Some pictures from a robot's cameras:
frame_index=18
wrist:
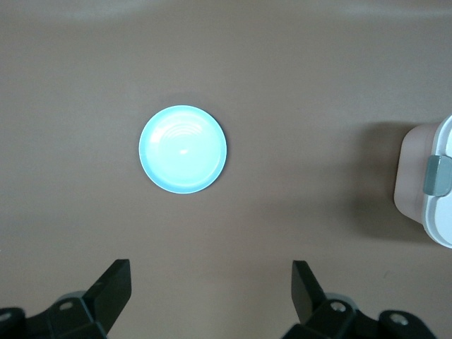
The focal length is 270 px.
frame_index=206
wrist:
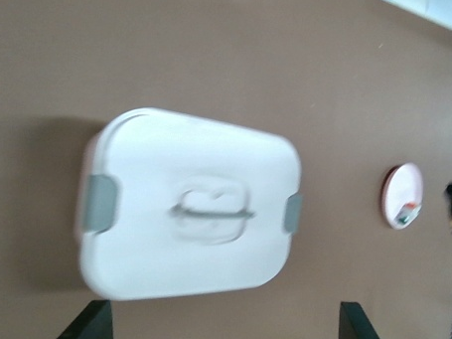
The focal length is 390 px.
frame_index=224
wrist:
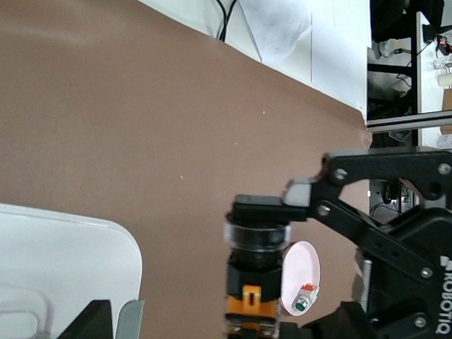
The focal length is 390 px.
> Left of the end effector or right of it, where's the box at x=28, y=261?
Should be left.
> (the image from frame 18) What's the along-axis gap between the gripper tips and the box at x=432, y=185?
10.7 inches along the approach axis.
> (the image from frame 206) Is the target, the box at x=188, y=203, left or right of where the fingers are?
Hmm, left.
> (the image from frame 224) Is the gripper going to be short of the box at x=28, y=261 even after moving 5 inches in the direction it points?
yep
